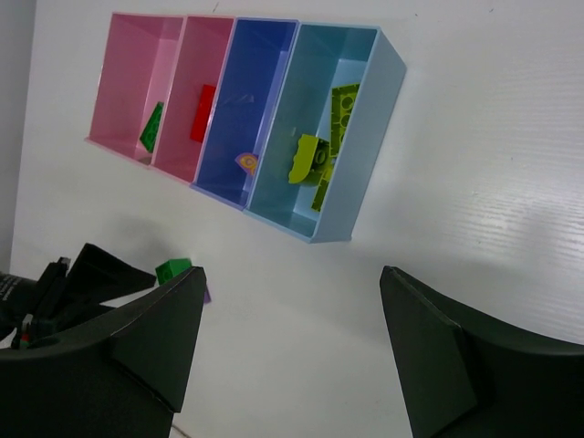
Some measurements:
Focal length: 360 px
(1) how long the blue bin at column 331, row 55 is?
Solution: 6.5 inches end to end.
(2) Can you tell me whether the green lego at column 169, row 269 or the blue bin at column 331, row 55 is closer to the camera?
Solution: The blue bin, by the look of it.
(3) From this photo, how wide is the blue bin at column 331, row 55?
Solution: The blue bin at column 331, row 55: about 3.7 inches.
